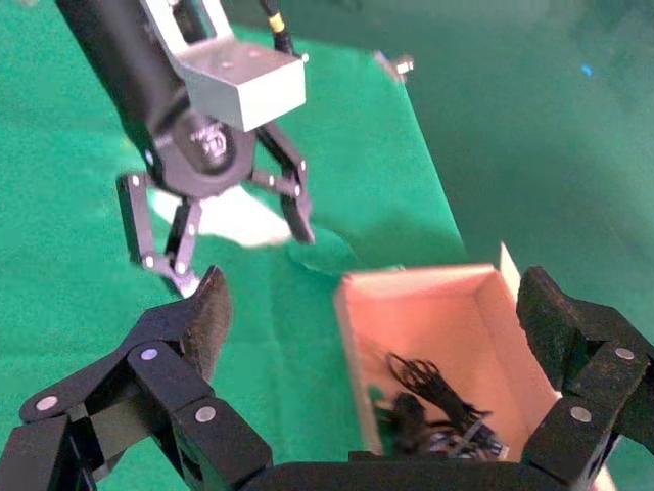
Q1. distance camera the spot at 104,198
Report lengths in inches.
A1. The spot at 104,198 sits about 18.5 in away.

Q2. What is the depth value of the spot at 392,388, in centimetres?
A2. The depth is 42.9 cm.

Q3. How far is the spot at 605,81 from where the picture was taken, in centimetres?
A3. About 270.5 cm.

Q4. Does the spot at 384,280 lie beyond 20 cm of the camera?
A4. yes

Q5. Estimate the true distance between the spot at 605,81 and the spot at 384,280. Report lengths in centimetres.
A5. Approximately 300.5 cm.

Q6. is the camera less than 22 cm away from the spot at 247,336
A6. no

